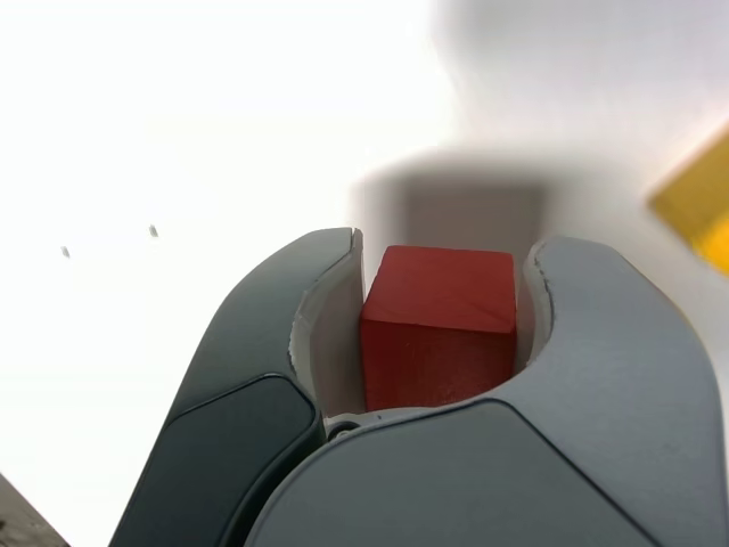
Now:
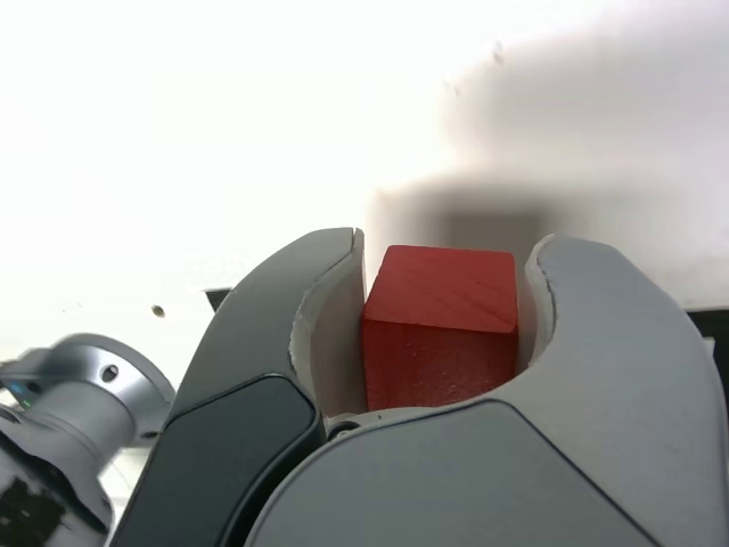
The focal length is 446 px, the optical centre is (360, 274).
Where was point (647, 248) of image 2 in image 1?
out of view
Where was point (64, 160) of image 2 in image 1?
hidden
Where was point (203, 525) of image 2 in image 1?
on the gripper
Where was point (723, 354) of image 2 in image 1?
out of view
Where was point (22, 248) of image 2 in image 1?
hidden
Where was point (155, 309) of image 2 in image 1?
out of view
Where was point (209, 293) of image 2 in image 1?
out of view
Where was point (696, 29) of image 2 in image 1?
out of view
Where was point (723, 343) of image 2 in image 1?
out of view
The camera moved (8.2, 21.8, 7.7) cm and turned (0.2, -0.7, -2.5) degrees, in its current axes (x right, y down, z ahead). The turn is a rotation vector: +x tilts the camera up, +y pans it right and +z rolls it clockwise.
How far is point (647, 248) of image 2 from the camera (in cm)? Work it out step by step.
In image 1: out of view, so can't triangulate
Depth ≈ 20.4 cm
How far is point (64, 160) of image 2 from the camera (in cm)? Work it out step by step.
In image 1: hidden, so can't triangulate
Depth ≈ 24.5 cm
